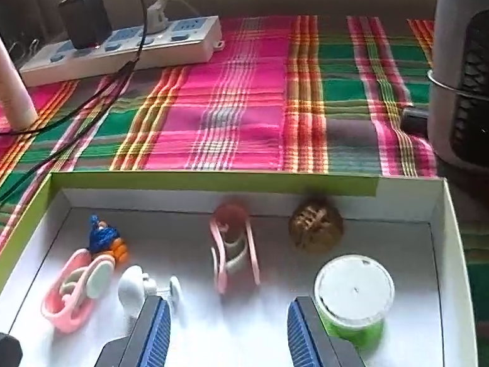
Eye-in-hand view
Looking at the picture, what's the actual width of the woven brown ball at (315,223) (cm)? 2.9 centimeters
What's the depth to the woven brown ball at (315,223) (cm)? Somewhere near 18.7 centimeters.
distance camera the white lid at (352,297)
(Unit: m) 0.150 meters from the camera.
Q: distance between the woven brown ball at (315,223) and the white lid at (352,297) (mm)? Around 48 millimeters, point to point.
